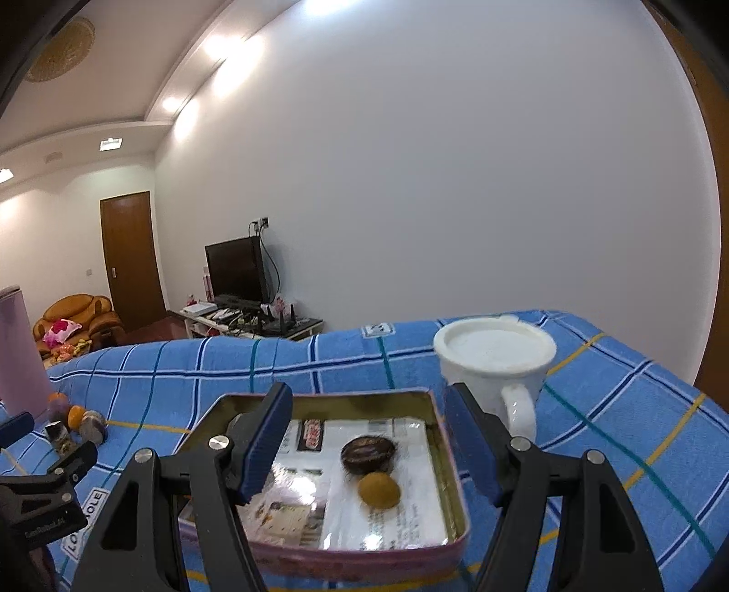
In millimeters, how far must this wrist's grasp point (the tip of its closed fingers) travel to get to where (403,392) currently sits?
118

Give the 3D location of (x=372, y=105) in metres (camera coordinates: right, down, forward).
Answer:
(0.022, -1.000, 1.075)

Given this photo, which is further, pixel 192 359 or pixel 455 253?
pixel 455 253

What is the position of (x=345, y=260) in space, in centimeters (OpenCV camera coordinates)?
(-11.3, -27.7, 142.8)

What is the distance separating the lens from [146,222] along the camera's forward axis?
3178 mm

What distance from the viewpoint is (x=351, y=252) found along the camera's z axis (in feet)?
4.572

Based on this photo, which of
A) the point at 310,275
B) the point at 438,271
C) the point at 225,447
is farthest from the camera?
the point at 310,275

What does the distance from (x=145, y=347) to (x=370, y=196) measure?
1.154 meters

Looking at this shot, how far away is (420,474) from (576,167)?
109.6 cm

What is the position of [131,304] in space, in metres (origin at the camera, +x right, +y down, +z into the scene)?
(-3.567, -0.138, 3.127)

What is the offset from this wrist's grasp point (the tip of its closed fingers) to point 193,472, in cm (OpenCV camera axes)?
(-5.0, 0.8, -7.1)

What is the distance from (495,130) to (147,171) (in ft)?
15.713

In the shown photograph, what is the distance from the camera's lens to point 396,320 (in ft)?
4.458

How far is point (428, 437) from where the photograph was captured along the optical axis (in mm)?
231

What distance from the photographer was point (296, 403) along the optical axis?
0.803ft

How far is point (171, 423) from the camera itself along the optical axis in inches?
9.83

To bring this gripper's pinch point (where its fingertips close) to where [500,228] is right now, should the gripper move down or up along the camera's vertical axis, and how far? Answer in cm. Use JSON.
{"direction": "up", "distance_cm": 36.7}

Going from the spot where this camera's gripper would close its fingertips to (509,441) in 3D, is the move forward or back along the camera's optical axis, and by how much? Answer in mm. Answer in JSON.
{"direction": "back", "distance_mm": 55}

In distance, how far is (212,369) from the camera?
30.1cm

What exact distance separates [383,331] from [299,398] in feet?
0.437

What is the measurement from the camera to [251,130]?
5.163 feet

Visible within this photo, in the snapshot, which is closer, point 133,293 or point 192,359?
point 192,359

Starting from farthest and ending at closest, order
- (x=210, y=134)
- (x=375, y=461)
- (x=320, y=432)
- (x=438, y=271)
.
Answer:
(x=210, y=134) → (x=438, y=271) → (x=320, y=432) → (x=375, y=461)

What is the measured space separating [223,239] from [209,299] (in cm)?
57.2

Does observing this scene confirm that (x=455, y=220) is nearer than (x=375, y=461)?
No

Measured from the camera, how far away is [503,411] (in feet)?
0.551

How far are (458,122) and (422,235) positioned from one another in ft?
1.734
